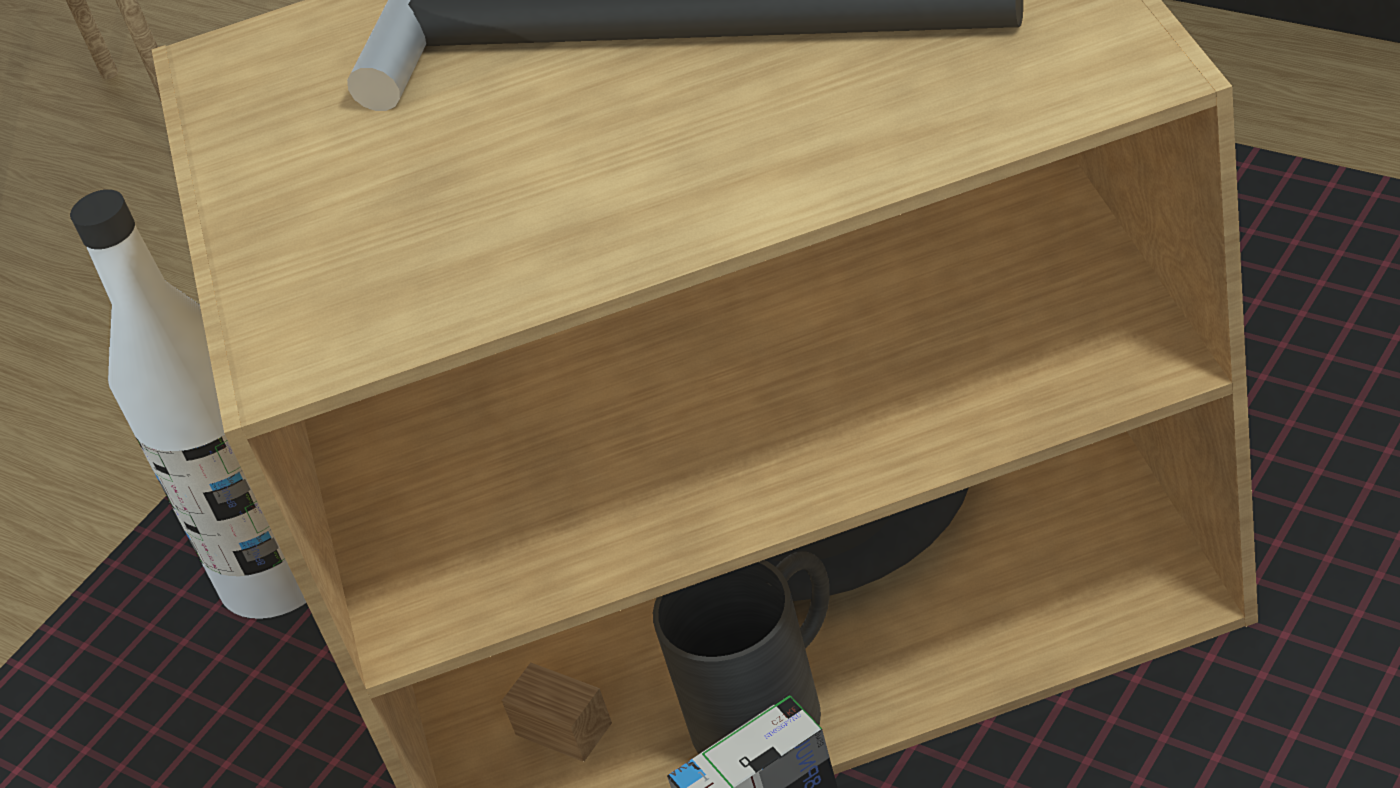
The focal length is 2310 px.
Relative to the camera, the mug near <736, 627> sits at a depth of 1.28 meters.
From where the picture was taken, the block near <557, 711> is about 1.27 meters away.
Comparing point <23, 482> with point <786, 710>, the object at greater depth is point <23, 482>.
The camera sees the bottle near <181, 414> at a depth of 1.30 meters.
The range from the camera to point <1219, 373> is 1.15 meters.
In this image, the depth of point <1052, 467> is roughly 1.37 meters.
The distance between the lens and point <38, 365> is 3.18 meters.
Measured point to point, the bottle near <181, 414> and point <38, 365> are 1.98 meters apart.
